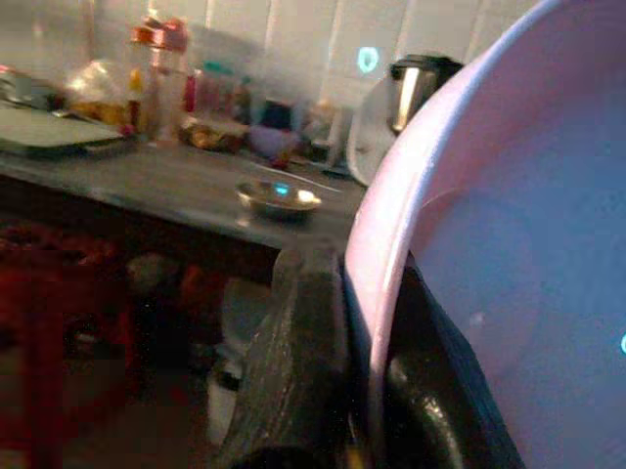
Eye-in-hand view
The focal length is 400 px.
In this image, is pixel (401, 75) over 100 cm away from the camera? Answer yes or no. No
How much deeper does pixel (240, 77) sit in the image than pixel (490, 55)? 98.1 cm
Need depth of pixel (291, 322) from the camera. 6.0 cm
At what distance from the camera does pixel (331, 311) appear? 6.3 cm
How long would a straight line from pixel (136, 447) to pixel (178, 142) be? 70.9 cm
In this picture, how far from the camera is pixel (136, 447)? 88.6 cm
